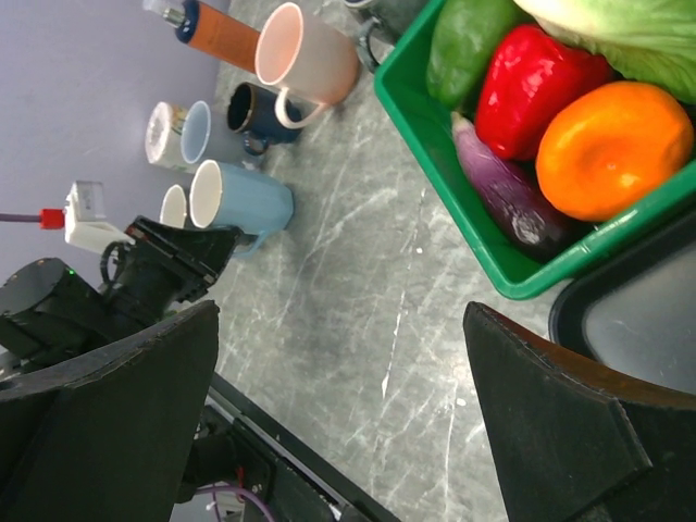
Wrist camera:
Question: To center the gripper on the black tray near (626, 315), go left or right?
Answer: I'd say right.

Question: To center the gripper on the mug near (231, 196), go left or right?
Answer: I'd say left.

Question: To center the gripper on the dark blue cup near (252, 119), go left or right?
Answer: I'd say left.

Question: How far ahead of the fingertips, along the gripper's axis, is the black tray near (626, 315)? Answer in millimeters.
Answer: 74 mm from the fingertips.

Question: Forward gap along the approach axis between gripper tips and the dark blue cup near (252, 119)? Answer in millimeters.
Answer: Something like 376 mm.

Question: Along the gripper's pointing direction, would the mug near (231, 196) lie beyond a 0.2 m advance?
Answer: yes

